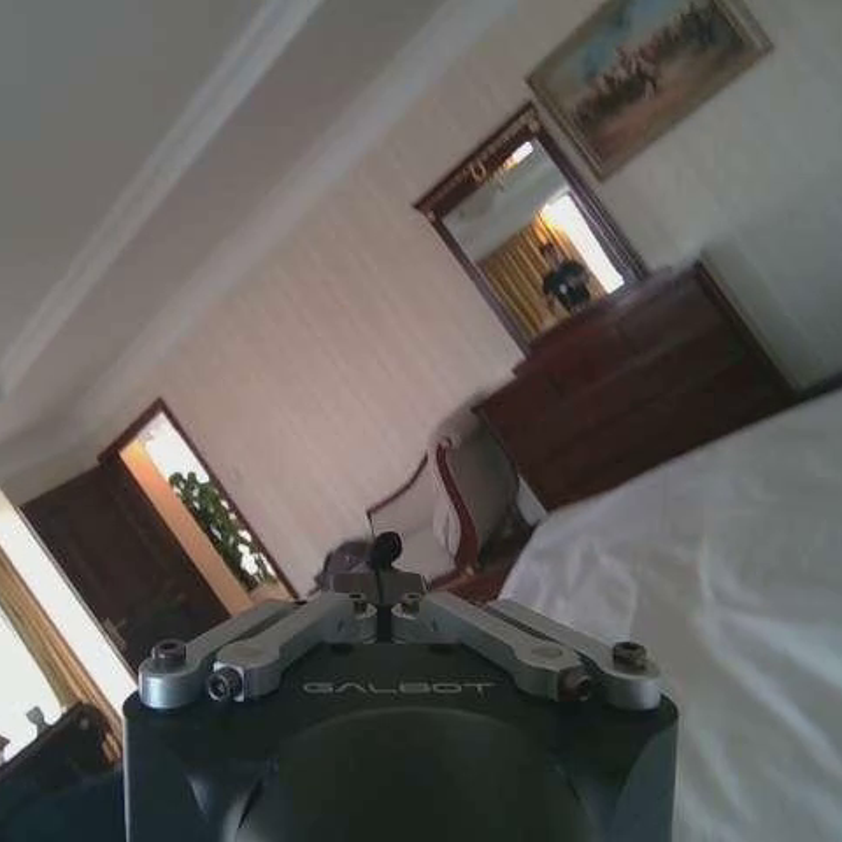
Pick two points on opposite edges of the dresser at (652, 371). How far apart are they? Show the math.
Physical size ≈ 112.6 cm
Edges: (501, 441), (747, 328)
Size in the image = √((747 - 501)² + (441 - 328)²) = 271 px
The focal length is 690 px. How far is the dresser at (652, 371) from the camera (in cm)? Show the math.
Depth = focal length · physical size / size in the image = 690 · 112.6 / 271 = 286.7 cm
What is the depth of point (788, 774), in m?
0.634
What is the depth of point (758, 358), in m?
2.677
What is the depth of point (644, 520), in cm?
135.5
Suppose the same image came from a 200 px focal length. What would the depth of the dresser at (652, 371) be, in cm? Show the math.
Depth = focal length · physical size / size in the image = 200 · 112.6 / 271 = 83.1 cm
